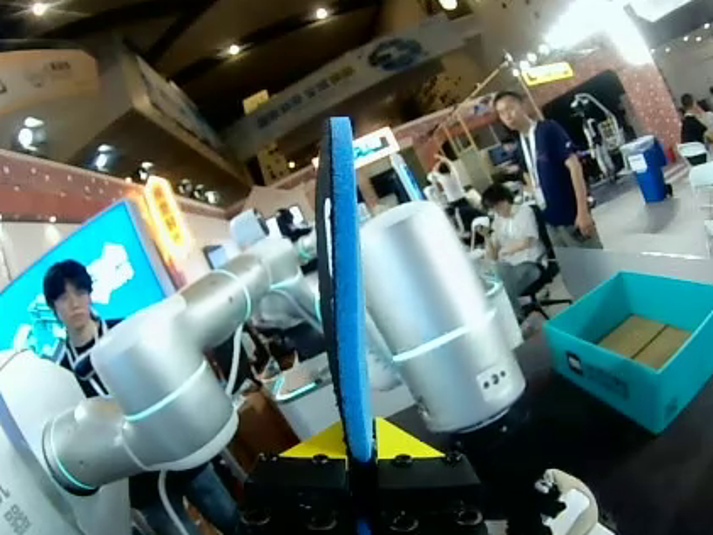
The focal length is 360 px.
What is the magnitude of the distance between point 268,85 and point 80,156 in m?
4.290

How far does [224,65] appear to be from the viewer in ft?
17.859

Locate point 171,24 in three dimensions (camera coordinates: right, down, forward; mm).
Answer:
(-2839, -3795, 4004)

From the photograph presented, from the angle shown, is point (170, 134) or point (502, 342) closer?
point (502, 342)

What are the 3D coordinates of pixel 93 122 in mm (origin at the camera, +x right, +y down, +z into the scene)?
(-3412, -1948, 3436)

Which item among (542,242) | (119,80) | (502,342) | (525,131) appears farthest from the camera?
(119,80)

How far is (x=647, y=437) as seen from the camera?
411 millimetres

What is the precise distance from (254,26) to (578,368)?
21.338 feet

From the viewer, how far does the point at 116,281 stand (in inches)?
48.74

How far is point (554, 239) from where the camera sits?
194.8cm

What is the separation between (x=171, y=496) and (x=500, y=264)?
243.1cm

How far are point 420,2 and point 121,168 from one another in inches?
238.02

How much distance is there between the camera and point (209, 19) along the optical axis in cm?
429.6

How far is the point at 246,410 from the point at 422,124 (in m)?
6.200

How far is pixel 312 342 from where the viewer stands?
6.904 ft

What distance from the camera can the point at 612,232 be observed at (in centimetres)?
330.5

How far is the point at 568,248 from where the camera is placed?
1711mm

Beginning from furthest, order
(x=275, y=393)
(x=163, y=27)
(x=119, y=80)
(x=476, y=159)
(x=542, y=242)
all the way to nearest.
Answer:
(x=476, y=159)
(x=163, y=27)
(x=119, y=80)
(x=542, y=242)
(x=275, y=393)

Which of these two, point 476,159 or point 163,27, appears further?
point 476,159

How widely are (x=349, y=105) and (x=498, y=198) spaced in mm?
4816

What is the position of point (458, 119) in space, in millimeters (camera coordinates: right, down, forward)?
(1914, -2851, 6207)

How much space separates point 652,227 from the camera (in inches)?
109.85

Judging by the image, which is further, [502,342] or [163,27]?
[163,27]
